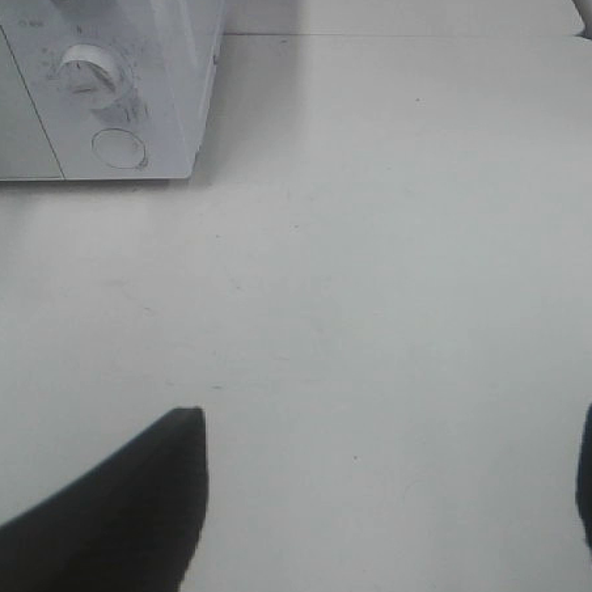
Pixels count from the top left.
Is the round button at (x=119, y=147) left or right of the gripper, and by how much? left: 0.190 meters
